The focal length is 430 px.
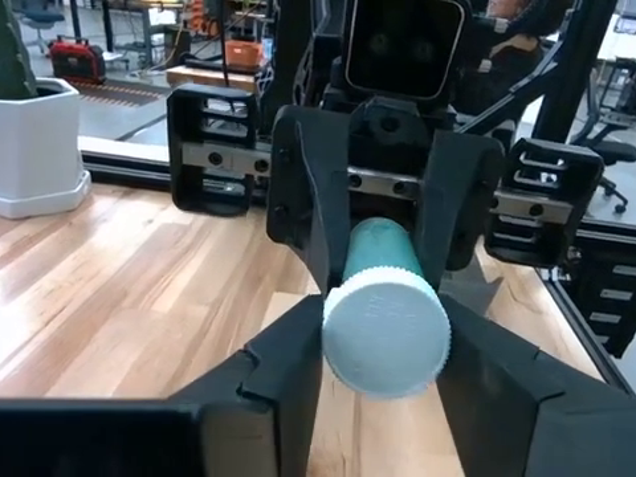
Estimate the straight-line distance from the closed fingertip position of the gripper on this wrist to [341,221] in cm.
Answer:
3.5

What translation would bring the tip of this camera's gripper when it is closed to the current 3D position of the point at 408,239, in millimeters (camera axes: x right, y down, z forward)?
(11, -20, 24)

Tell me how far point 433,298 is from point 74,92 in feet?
1.908

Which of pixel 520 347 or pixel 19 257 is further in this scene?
pixel 19 257

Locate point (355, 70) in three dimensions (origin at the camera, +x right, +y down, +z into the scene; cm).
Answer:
(1.8, -7.9, 20.1)

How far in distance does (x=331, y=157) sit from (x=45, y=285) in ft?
1.292

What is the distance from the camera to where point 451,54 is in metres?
0.196

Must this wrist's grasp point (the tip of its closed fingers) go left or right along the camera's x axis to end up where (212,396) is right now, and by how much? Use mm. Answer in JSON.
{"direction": "left", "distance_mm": 32}

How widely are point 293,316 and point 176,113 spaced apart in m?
0.135

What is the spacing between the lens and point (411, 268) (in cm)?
10.0

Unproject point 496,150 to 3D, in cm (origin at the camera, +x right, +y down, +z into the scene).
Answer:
(6.9, -3.4, 16.1)

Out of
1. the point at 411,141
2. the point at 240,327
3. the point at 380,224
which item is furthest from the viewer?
the point at 240,327

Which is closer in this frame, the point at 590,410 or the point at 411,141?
the point at 590,410

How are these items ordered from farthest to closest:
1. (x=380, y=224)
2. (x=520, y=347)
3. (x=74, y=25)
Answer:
1. (x=74, y=25)
2. (x=380, y=224)
3. (x=520, y=347)

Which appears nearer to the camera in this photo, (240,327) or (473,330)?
(473,330)

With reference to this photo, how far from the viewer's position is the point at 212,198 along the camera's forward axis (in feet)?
0.680

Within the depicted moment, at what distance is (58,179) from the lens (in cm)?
55.1

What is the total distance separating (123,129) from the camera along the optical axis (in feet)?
11.460

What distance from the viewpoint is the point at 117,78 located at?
5012 mm

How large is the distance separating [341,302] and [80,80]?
5822mm

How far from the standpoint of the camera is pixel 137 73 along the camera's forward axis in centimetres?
507.5

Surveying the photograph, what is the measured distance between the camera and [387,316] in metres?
0.086

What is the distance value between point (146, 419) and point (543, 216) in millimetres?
179

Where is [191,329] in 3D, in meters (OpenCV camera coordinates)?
(-0.113, 0.082, 0.394)

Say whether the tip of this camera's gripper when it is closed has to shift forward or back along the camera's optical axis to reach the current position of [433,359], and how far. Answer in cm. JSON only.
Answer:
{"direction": "back", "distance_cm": 2.1}

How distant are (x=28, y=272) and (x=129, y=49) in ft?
17.824

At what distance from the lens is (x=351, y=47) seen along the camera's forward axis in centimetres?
19.7
